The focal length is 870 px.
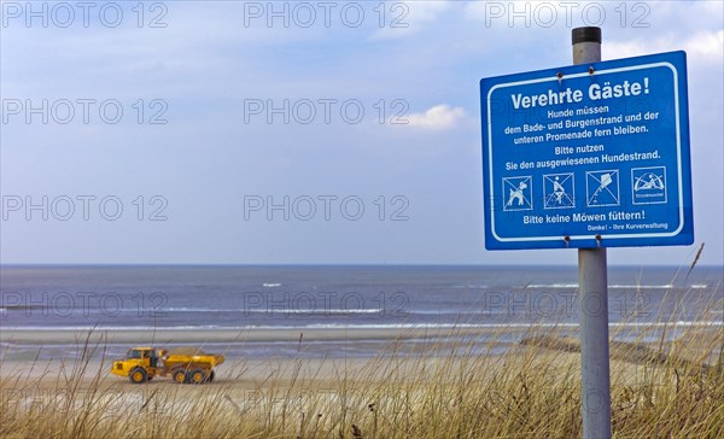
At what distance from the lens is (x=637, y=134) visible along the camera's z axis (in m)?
3.27

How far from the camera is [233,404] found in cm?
476

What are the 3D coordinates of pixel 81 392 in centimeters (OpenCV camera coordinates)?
(-175, 108, 544)

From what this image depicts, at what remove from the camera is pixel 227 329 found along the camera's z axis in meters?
32.5

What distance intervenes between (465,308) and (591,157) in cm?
4667

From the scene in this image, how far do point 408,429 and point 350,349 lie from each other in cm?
1853

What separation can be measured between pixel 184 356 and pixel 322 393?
10216 millimetres

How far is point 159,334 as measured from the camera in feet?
100

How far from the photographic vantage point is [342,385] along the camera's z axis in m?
5.14

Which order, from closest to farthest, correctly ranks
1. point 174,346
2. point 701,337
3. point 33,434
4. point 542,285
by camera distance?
1. point 33,434
2. point 701,337
3. point 174,346
4. point 542,285

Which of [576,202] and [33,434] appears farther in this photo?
[33,434]

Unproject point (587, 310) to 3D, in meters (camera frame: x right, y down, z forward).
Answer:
(0.88, 0.35, 3.40)

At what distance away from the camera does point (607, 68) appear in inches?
133

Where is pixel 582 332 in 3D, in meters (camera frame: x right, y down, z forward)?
(0.87, 0.44, 3.44)

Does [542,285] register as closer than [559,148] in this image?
No

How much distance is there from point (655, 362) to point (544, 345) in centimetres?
67

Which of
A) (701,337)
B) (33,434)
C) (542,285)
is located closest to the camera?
(33,434)

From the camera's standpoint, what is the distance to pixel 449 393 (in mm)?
4914

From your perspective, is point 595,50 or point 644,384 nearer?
point 595,50

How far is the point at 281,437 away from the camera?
456cm

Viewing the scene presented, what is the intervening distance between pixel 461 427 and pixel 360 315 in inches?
1403

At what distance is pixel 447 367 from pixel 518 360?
0.46 metres

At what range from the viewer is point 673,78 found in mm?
3287
